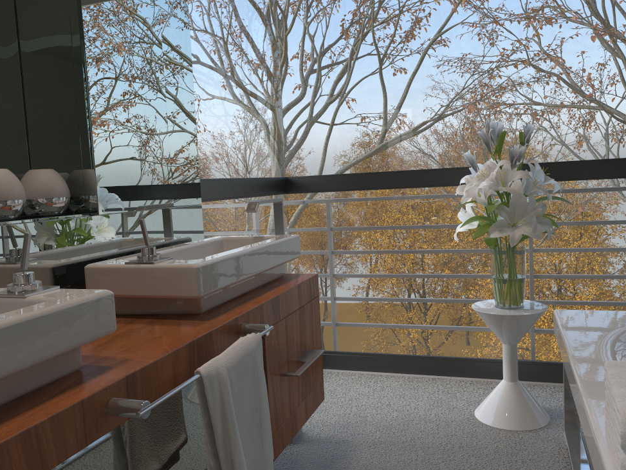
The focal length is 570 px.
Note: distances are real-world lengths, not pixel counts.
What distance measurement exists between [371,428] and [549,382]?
102cm

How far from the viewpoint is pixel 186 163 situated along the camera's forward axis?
214 cm

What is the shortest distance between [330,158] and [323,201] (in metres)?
2.37

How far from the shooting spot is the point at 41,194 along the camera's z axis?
1.53 metres

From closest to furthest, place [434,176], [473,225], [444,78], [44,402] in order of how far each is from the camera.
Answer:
[44,402], [473,225], [434,176], [444,78]

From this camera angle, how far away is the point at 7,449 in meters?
0.80

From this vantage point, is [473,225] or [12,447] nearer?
[12,447]

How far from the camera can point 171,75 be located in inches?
80.8

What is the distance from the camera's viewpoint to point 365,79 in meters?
5.26

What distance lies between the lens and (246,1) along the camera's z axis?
4901 mm

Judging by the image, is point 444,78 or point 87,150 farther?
point 444,78

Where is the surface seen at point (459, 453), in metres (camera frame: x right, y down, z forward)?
(0.55, 0.82, 2.16)

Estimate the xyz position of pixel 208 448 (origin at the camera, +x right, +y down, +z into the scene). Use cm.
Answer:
(-22, 46, 122)

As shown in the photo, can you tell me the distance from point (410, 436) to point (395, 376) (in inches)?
28.0

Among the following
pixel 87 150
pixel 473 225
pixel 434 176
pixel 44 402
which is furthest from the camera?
pixel 434 176

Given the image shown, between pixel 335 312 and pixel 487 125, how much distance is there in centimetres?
546

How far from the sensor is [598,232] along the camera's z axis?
31799 mm

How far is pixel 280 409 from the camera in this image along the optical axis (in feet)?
5.75

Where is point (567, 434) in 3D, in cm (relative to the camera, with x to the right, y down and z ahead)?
(99, 77, 223)

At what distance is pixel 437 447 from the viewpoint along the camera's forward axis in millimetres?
2216

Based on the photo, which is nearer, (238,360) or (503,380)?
(238,360)

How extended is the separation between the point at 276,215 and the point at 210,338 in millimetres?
1008

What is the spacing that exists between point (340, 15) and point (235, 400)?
15.9 feet
